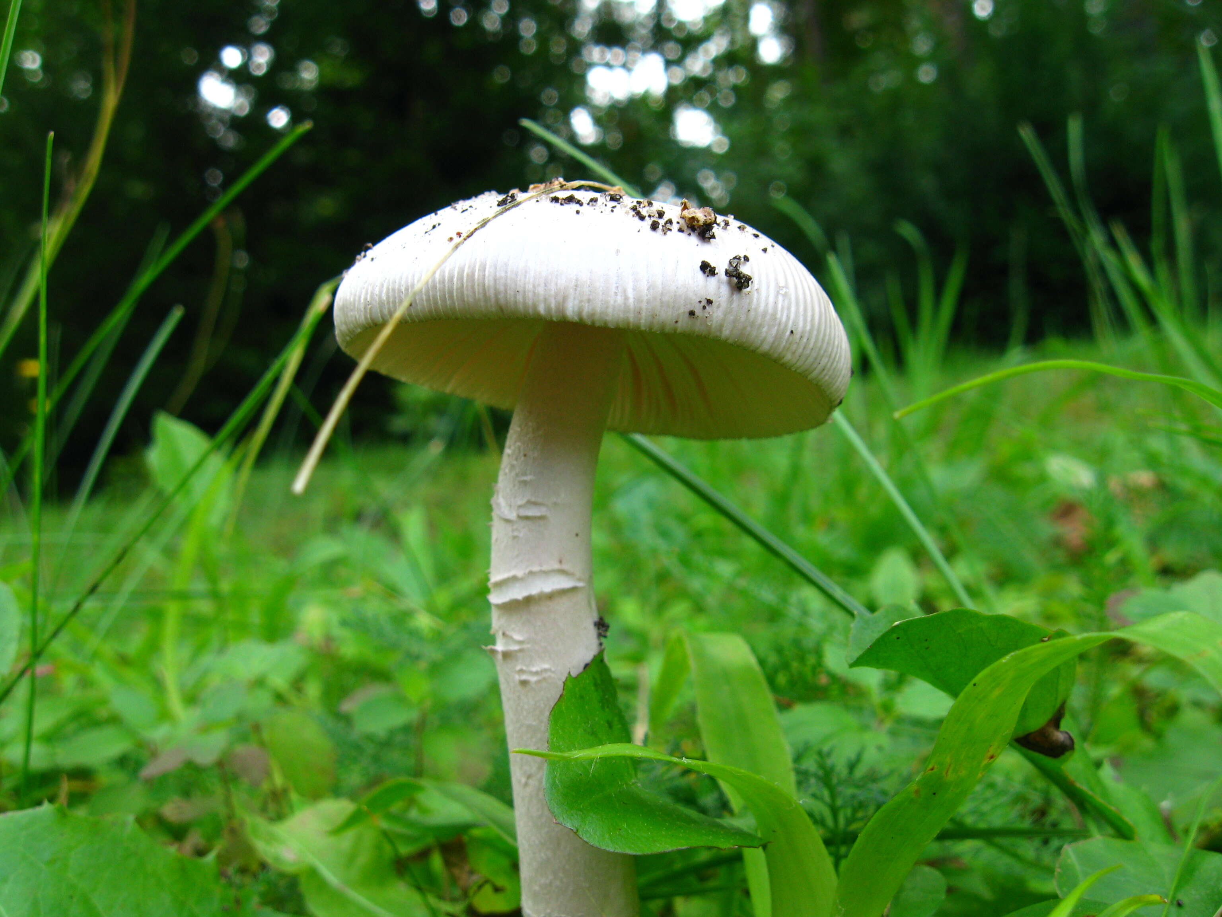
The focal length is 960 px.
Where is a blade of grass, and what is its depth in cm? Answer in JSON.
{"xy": [35, 484], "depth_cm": 16.3}
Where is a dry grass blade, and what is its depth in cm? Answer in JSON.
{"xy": [397, 318], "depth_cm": 13.7}
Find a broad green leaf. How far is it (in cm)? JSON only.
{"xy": [967, 657], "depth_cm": 13.2}
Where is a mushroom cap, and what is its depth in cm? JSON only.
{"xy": [617, 276], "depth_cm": 13.5}
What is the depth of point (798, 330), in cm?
14.6
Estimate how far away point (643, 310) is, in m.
0.135
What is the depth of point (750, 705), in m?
0.162
